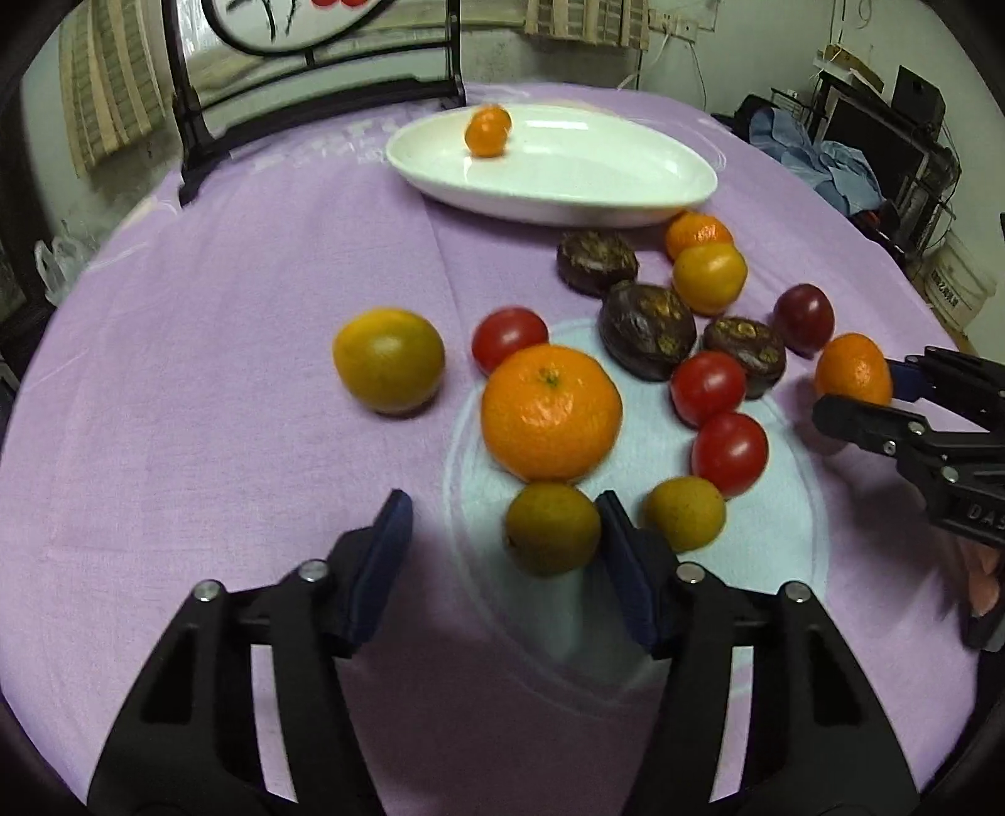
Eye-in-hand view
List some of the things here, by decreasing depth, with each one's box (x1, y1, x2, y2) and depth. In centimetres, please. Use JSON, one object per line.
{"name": "white oval plate", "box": [386, 104, 717, 228], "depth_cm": 27.4}
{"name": "yellow round fruit", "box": [672, 243, 748, 317], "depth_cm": 16.4}
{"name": "red cherry tomato", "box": [472, 307, 549, 375], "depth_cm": 14.2}
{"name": "red cherry tomato", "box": [670, 351, 746, 428], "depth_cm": 12.9}
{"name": "yellow round fruit", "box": [332, 308, 445, 416], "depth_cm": 12.5}
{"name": "red cherry tomato", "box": [691, 413, 768, 498], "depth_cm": 11.2}
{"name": "yellow round fruit", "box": [644, 476, 726, 554], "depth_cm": 10.4}
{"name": "yellow round fruit", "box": [505, 482, 601, 577], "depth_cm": 10.1}

